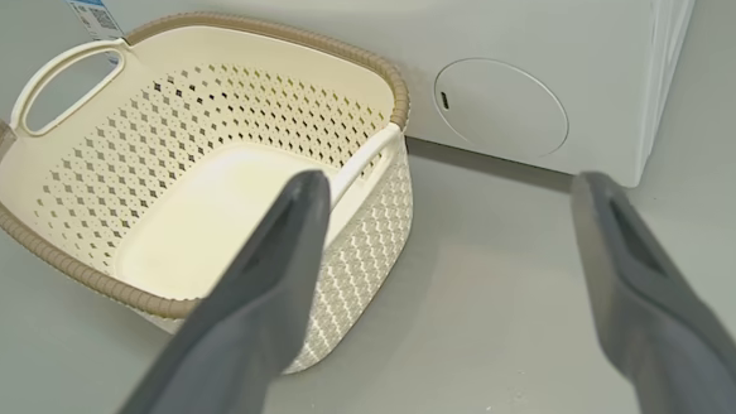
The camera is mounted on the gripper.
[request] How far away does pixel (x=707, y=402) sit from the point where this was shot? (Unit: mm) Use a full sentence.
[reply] Pixel (x=707, y=402) sits 68 mm from the camera.
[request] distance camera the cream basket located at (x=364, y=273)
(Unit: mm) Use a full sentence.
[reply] From where the picture was taken, the cream basket located at (x=364, y=273) is about 432 mm away.
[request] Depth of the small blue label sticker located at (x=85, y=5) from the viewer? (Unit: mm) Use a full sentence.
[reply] From the viewpoint of this photo, the small blue label sticker located at (x=85, y=5) is 631 mm away.
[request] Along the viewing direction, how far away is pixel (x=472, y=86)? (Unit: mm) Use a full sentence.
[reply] Relative to the camera, pixel (x=472, y=86) sits at a depth of 460 mm.
